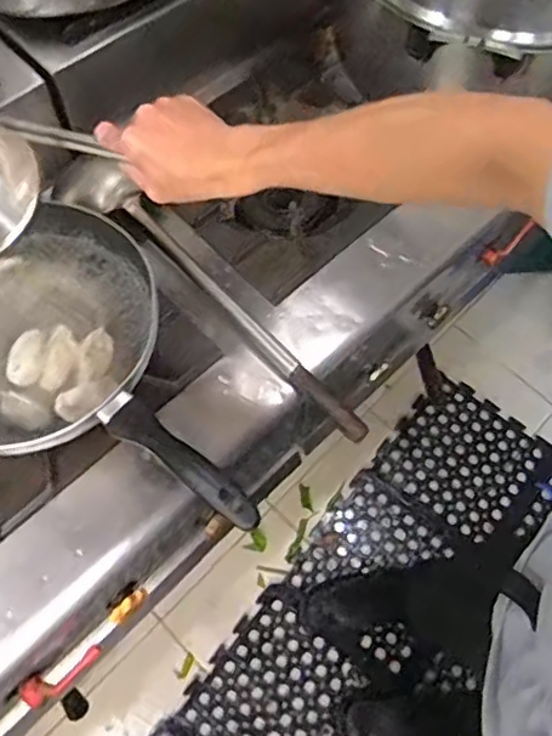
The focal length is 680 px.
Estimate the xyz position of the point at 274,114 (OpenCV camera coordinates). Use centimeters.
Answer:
(-0.2, -36.3, 95.8)

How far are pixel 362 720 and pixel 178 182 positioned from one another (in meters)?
1.117

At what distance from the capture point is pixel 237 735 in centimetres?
127.7

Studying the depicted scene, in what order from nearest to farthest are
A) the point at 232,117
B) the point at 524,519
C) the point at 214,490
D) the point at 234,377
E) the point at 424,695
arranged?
the point at 214,490 < the point at 234,377 < the point at 232,117 < the point at 424,695 < the point at 524,519

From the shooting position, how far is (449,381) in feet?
5.078

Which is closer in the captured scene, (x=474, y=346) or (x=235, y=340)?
(x=235, y=340)

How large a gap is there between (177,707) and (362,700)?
1.116 feet

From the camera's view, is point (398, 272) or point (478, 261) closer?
point (398, 272)

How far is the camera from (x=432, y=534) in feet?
4.627

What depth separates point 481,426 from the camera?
1.508 meters

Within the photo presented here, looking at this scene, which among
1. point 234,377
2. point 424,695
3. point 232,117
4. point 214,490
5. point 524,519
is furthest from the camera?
point 524,519

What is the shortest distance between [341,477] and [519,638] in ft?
2.895

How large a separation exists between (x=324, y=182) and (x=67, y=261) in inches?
16.28

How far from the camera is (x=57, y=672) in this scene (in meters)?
0.812

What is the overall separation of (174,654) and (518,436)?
2.765 ft

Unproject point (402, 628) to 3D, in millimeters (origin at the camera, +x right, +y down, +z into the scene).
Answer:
(245, 502, 1338)

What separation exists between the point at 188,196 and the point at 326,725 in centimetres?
110.0

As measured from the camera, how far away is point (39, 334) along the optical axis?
72.9 cm

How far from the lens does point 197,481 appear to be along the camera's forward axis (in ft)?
2.024

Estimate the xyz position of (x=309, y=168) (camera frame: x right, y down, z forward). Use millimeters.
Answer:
(24, -142, 475)

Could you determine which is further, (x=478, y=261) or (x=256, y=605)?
(x=256, y=605)

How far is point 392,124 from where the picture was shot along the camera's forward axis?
424 millimetres

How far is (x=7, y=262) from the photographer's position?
2.574 feet
